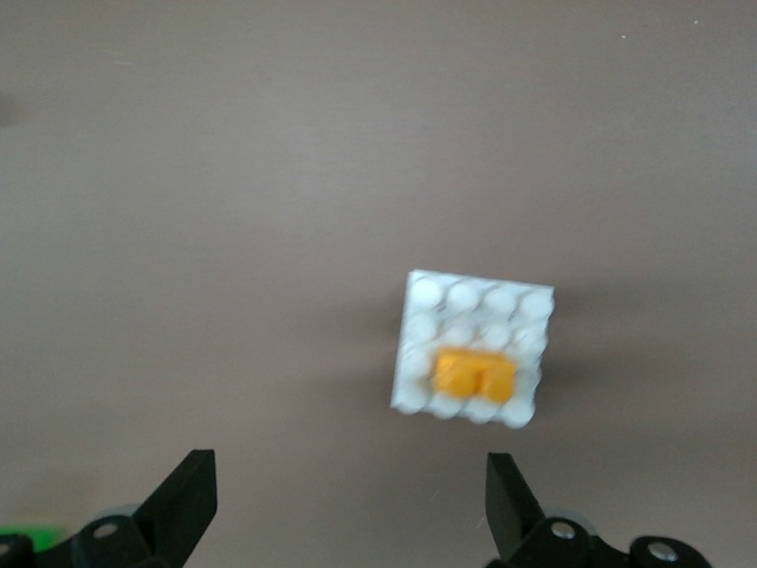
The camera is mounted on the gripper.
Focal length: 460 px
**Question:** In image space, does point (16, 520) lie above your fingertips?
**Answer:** No

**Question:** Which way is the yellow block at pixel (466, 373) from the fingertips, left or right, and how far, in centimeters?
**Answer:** Right 8 cm

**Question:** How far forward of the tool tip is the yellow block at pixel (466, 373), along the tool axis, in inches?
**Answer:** 8 in

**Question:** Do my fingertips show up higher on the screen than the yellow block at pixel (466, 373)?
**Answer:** No

